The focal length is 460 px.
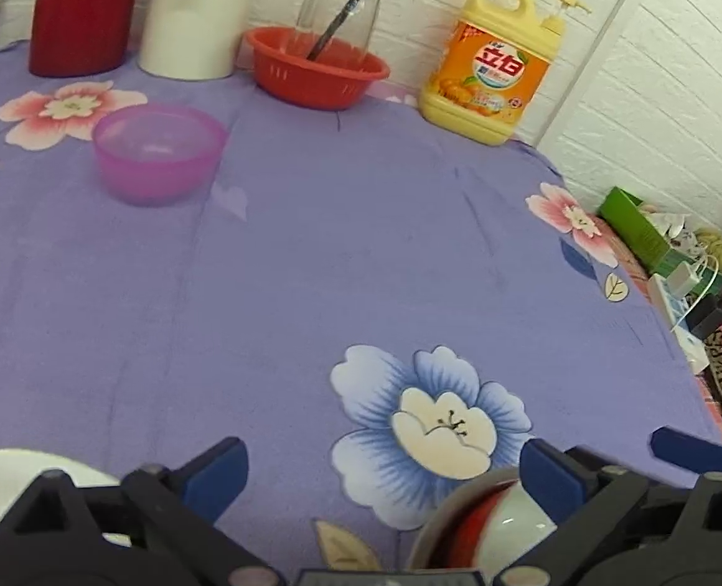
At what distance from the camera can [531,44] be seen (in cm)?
52.4

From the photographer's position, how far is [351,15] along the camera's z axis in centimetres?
47.4

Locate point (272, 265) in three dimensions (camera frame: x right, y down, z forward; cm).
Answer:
(-5.7, -1.8, 29.7)

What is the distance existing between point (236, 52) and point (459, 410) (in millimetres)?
489

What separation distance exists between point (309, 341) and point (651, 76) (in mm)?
807

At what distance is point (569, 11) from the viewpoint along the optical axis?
584mm

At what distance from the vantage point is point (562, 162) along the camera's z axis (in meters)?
0.79

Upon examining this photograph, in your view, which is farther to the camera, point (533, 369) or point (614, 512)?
point (533, 369)

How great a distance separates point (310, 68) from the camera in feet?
1.48

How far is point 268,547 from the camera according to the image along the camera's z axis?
0.17m

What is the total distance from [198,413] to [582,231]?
1.619 feet

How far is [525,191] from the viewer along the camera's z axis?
21.67 inches

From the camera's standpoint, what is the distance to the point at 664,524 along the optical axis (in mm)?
73

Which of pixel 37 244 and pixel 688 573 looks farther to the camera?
pixel 37 244

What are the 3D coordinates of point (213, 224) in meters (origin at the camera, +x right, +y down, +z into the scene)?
(-0.101, -0.048, 0.307)

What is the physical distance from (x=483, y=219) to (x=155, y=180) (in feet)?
1.00

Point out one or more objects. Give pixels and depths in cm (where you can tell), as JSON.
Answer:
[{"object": "translucent pink plastic bowl", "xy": [159, 152]}, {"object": "yellow detergent jug", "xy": [492, 63], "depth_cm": 54.7}, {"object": "cloth", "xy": [284, 265], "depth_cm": 30.1}, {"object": "red-lined bowl", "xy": [464, 532], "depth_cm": 15.9}, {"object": "ribbed red basket", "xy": [318, 68], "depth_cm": 45.2}]
